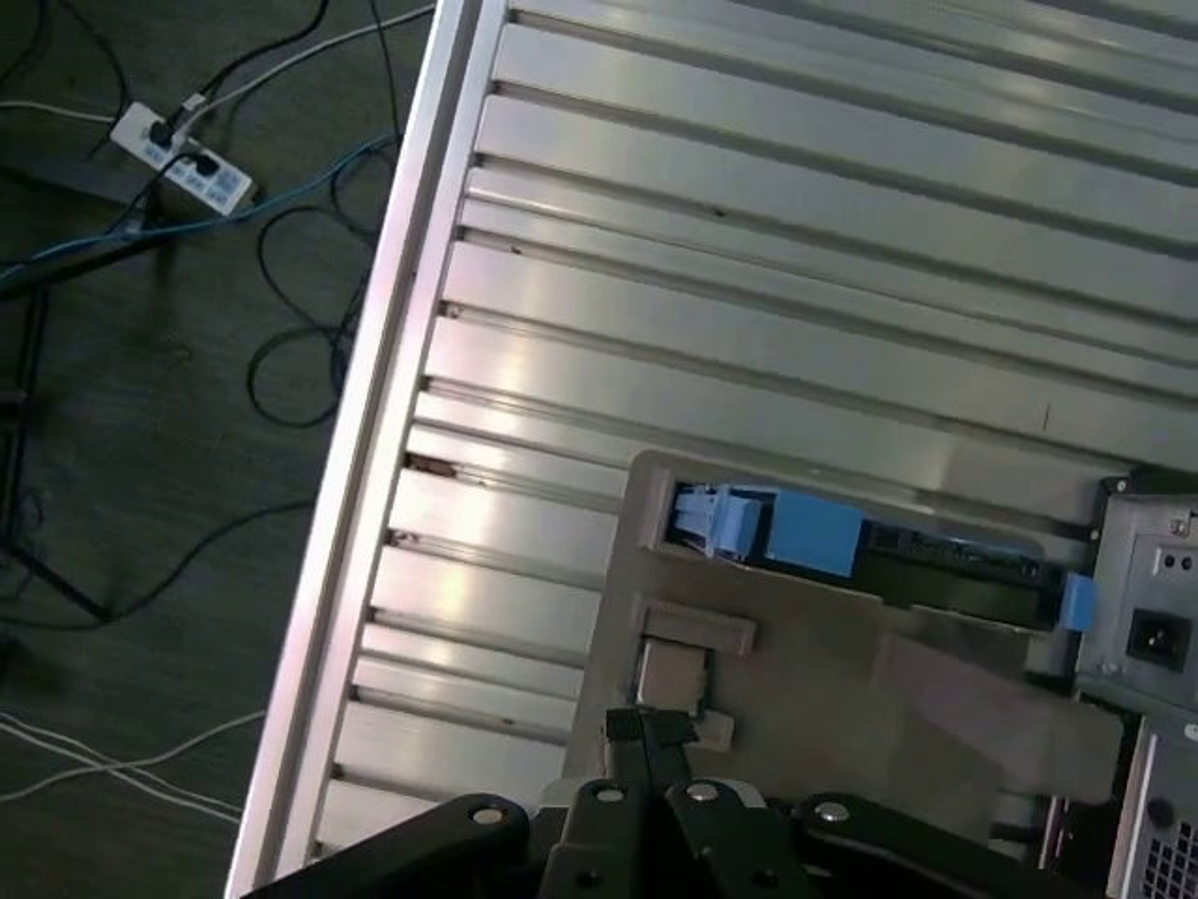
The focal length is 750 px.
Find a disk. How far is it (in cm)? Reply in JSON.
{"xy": [805, 536], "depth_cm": 22.0}
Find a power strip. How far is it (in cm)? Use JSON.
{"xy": [178, 158], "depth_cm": 119.0}
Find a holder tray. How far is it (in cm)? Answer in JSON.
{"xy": [899, 695], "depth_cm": 36.9}
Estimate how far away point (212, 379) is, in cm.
120.1
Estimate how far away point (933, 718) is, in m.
0.31
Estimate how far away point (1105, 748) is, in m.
0.23
